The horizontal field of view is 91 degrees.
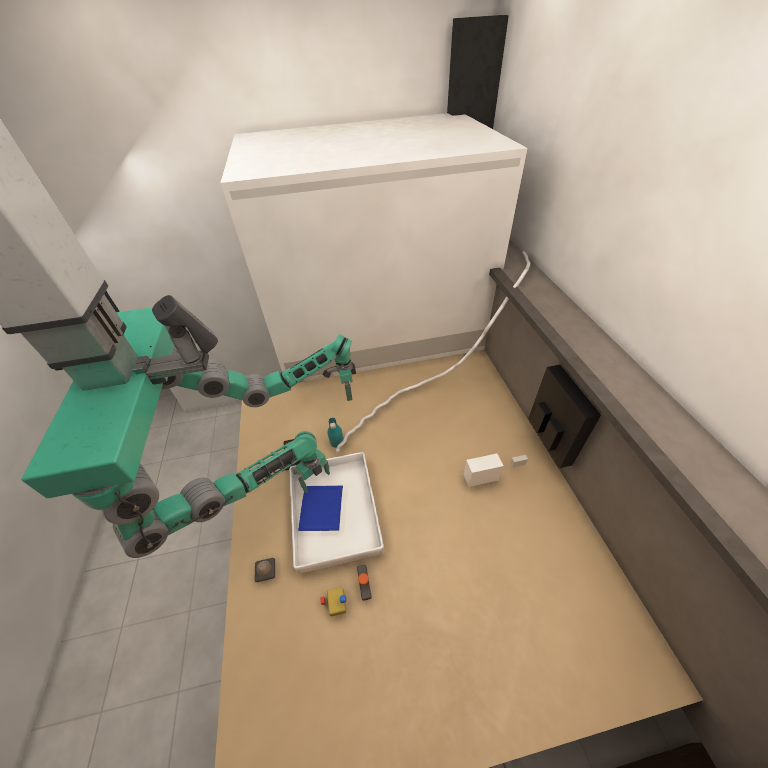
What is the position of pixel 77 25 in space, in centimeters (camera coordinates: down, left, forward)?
(-143.0, 122.3, 150.0)

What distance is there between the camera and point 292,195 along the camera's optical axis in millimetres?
1378

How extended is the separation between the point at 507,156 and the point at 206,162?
1.470m

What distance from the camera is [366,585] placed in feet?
4.209

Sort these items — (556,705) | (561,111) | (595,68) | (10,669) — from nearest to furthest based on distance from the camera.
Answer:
(556,705) → (595,68) → (561,111) → (10,669)

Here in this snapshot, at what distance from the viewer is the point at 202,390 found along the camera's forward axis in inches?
51.84

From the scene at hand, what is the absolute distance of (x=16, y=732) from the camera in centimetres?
165.1

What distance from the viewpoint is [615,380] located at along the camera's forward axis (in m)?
1.249

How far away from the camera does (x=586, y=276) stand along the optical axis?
1474 mm

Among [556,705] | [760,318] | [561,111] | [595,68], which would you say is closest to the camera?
[760,318]

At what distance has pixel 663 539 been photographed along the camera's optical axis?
1.095m

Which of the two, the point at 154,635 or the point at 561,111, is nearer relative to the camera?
the point at 561,111

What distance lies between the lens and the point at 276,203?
4.544 feet

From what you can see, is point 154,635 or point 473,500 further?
point 154,635

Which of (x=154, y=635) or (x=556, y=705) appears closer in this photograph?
(x=556, y=705)

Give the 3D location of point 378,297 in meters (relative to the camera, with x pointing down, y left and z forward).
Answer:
(-0.404, 0.026, 1.757)

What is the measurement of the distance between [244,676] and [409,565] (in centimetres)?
60.2

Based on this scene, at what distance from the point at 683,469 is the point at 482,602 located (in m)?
0.730

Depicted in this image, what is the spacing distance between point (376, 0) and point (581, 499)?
2.264m

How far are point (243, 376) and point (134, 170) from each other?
1.324 m

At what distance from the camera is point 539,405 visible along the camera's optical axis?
1487 millimetres

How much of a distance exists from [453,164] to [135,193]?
1.630m

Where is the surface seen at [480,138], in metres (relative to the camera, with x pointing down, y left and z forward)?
(-1.020, -0.401, 1.561)
